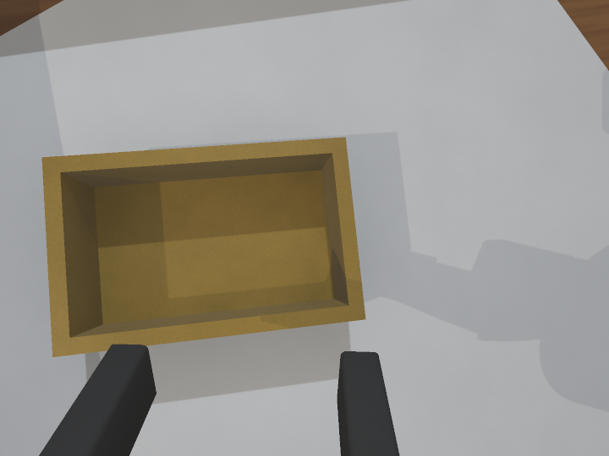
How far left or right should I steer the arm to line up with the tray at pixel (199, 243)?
left by 3.5 centimetres
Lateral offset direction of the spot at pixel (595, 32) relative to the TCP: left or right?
right
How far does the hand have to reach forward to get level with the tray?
about 8.4 centimetres
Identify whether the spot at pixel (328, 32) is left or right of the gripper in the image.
right
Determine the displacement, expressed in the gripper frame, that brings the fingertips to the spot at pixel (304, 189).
right by 1.4 centimetres, up by 1.6 centimetres and forward by 10.3 centimetres
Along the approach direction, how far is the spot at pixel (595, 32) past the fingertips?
about 17.1 centimetres
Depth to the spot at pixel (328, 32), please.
about 20.5 centimetres
